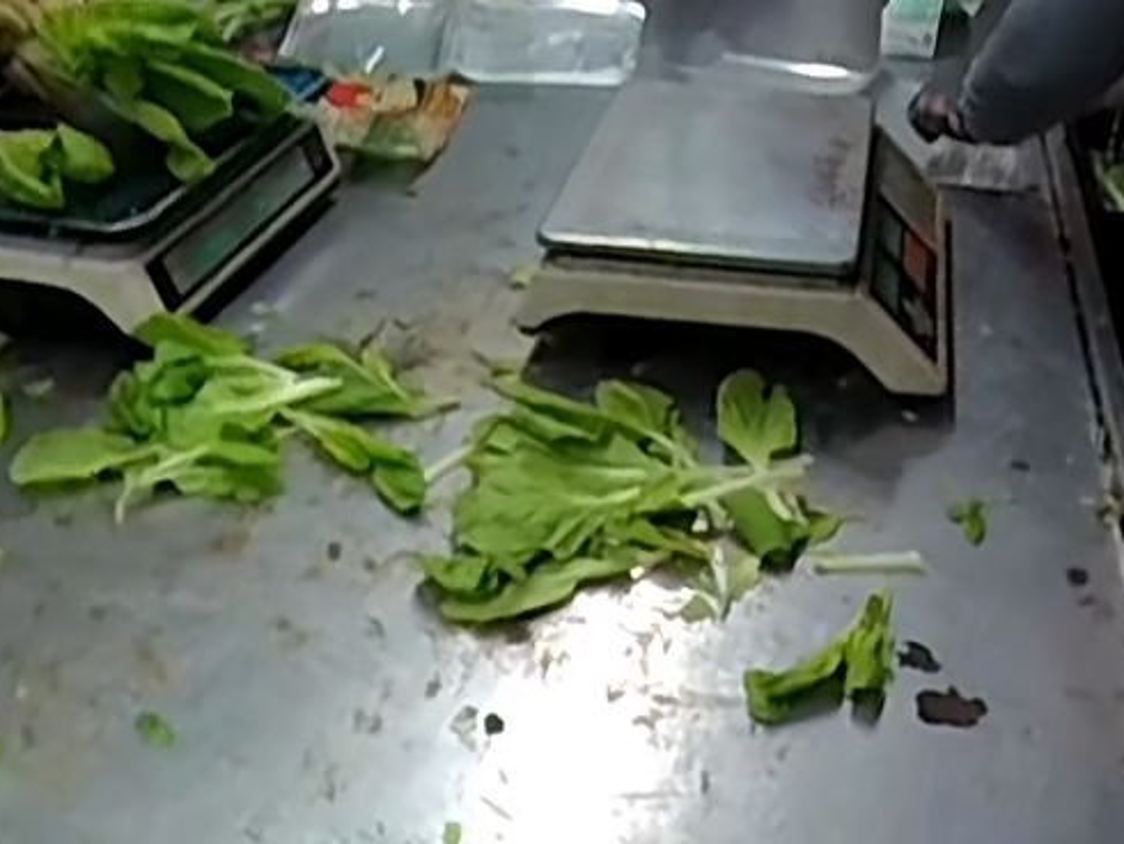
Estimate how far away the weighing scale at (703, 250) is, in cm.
108.3
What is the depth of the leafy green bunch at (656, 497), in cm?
86.7
